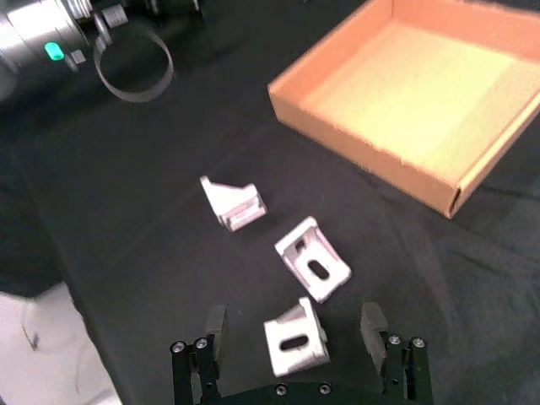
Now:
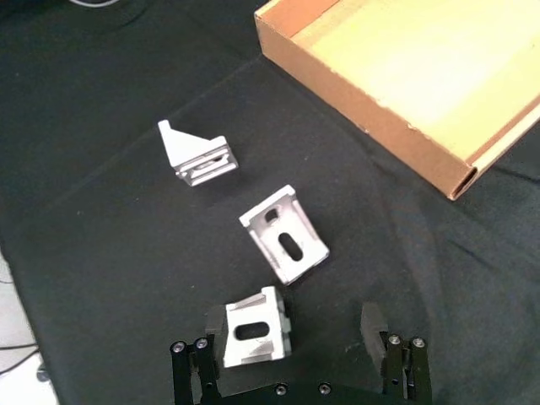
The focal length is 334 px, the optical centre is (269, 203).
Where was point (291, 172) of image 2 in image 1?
[311, 210]
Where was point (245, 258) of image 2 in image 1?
[281, 284]
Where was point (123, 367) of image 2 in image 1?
hidden
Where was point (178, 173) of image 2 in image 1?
[220, 221]
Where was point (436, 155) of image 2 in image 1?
[427, 182]
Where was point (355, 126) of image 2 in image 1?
[360, 168]
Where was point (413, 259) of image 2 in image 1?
[423, 270]
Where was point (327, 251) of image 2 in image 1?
[349, 270]
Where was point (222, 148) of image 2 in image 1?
[253, 198]
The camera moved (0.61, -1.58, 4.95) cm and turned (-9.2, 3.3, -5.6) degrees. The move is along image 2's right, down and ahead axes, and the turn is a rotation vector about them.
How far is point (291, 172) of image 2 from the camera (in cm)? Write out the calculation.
In image 1: (311, 210)
Lens distortion: small
Corrected for the turn = (311, 210) rotated by (9.2, -3.3, 5.6) degrees = (294, 159)
Shift in y = 159 - 172 = -13 px
Pixels from centre = 159 - 203 = -44 px
Depth = (focal length * move down - pixels from centre * move ahead) / shift = (334 * (-1.58) - (-44) * 4.95) / (-13) = (-527.72 - (-217.8)) / (-13) = -309.92 / (-13) = 23.8 cm
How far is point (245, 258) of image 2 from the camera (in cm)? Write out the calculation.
In image 1: (281, 284)
Lens distortion: small
Corrected for the turn = (281, 284) rotated by (9.2, -3.3, 5.6) degrees = (257, 229)
Shift in y = 229 - 258 = -29 px
Pixels from centre = 229 - 203 = 26 px
Depth = (focal length * move down - pixels from centre * move ahead) / shift = (334 * (-1.58) - 26 * 4.95) / (-29) = (-527.72 - 128.7) / (-29) = -656.42 / (-29) = 22.6 cm
